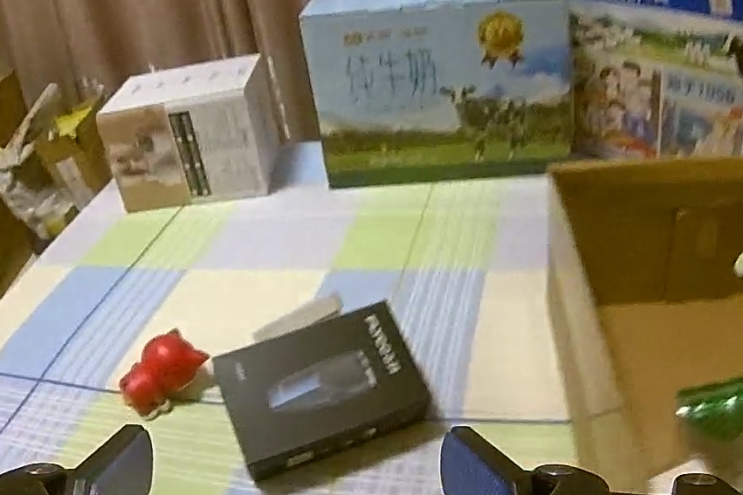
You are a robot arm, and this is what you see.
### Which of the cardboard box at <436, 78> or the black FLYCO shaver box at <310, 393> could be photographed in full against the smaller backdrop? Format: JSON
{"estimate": "the black FLYCO shaver box"}

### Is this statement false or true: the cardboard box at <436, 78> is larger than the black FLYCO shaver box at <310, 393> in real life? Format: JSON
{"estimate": "true"}

